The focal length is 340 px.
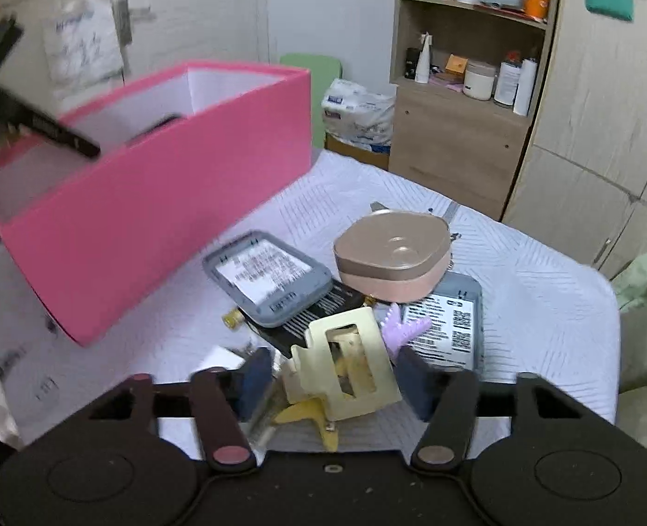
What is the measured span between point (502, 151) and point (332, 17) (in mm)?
1006

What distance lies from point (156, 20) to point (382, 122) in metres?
1.044

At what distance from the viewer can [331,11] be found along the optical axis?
1.287m

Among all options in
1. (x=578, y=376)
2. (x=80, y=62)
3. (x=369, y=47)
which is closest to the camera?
(x=578, y=376)

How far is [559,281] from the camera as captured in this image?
0.820ft

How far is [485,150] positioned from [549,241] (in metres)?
0.368

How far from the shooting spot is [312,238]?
0.282 meters

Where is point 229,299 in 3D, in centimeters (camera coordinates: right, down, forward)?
(-6.6, 2.5, 23.6)

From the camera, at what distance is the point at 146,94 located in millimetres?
348

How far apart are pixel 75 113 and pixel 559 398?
1.438 ft

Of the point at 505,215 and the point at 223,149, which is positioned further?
the point at 505,215

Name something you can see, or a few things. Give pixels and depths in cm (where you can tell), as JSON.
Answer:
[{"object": "purple clip", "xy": [403, 327]}, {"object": "rose-gold case", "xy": [391, 254], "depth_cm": 21.6}]

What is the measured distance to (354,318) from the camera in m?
0.145

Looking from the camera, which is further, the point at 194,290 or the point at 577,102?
the point at 577,102

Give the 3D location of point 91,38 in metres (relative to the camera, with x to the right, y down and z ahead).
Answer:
(-0.848, -0.829, 0.846)

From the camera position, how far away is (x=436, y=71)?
3.454ft

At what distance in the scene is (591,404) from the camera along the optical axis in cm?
17.0

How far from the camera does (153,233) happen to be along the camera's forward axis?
217 mm
